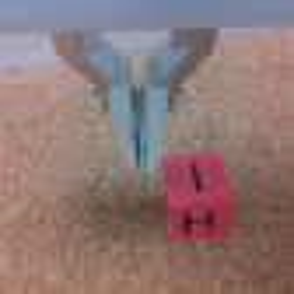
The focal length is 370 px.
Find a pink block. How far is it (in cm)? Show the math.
Position in the image: (201, 194)
Endpoints: (195, 156), (203, 236)
Apparent size = √((203 - 195)² + (236 - 156)²) = 80 px
Physical size ≈ 4.5 cm
Distance from the camera = focal length × physical size / apparent size = 370 × 4.5 / 80 = 20.8 cm
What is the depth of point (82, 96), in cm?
30.1
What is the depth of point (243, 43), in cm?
33.6
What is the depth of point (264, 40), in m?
0.337
